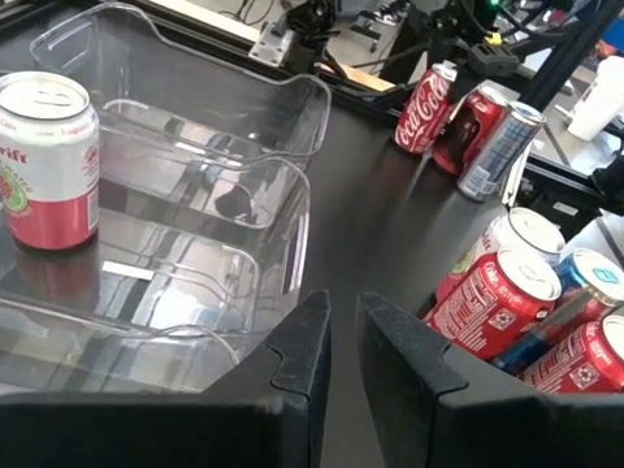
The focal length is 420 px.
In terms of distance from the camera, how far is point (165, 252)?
0.38 metres

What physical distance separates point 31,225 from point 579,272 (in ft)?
1.40

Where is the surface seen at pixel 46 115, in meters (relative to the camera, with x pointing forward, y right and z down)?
(0.266, -0.171, -0.076)

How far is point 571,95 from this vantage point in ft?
12.62

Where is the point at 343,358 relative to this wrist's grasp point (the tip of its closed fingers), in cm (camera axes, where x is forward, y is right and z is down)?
(26.0, 2.0, 8.9)

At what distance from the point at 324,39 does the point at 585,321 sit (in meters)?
0.52

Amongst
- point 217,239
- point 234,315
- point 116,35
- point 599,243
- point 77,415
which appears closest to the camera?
point 77,415

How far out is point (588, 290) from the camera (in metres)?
0.33

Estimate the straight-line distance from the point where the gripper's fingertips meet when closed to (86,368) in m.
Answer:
0.25

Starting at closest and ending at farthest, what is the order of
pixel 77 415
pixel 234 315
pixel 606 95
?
pixel 77 415, pixel 234 315, pixel 606 95

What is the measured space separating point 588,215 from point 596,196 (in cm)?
3.7

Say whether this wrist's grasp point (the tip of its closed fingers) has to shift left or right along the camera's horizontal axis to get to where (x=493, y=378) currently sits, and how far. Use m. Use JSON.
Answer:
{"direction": "right", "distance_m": 0.019}

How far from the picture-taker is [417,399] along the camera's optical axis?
6.6cm

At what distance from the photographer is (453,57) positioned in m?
0.59

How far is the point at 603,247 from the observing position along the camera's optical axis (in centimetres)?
257.9

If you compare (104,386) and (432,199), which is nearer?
(104,386)

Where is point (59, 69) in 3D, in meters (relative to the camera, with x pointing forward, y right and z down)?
(0.389, -0.238, -0.155)

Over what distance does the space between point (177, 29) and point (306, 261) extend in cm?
50.6

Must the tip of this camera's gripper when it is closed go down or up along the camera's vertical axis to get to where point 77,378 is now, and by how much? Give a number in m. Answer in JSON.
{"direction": "down", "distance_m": 0.079}

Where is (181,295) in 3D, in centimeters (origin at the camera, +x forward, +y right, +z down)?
(35.4, -11.1, 5.2)

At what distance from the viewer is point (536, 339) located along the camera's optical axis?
37.1 cm

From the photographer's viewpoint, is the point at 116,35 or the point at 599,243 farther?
the point at 599,243

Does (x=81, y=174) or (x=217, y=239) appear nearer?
(x=81, y=174)

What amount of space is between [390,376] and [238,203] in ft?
1.30

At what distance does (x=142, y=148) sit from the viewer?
0.46m

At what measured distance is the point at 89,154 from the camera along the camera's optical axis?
0.30 m

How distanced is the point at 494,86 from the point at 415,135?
134 mm
